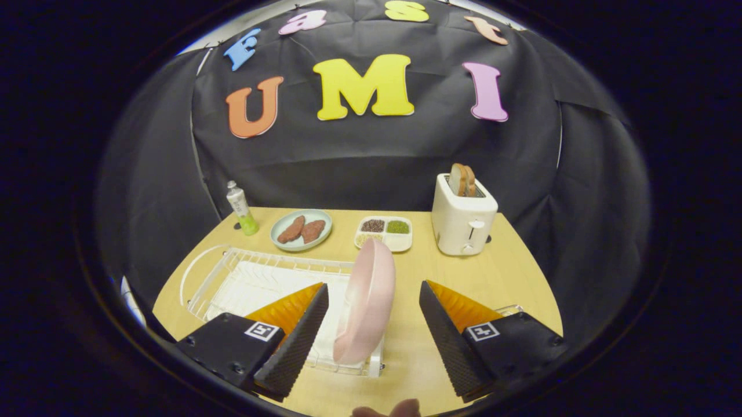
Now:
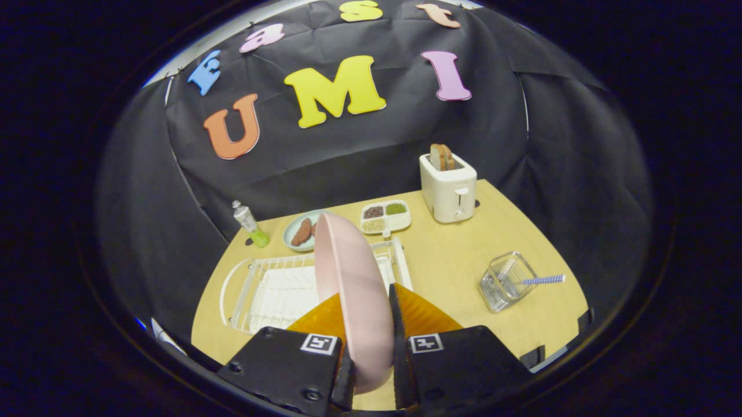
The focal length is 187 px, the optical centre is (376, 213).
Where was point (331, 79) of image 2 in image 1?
[362, 73]
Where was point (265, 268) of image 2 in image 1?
[239, 258]
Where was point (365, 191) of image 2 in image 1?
[370, 201]
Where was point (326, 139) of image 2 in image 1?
[342, 137]
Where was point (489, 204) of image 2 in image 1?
[500, 242]
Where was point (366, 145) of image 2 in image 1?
[384, 150]
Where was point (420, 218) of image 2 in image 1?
[422, 243]
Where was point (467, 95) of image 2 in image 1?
[503, 116]
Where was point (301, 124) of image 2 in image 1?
[320, 115]
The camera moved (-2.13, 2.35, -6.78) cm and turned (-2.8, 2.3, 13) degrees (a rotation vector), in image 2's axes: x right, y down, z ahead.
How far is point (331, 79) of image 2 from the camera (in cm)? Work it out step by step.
In image 1: (362, 73)
Lens distortion: too large to triangulate
Depth by eye ≈ 50.6 cm
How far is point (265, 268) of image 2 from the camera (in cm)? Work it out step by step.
In image 1: (239, 258)
Lens distortion: too large to triangulate
Depth by eye ≈ 47.6 cm
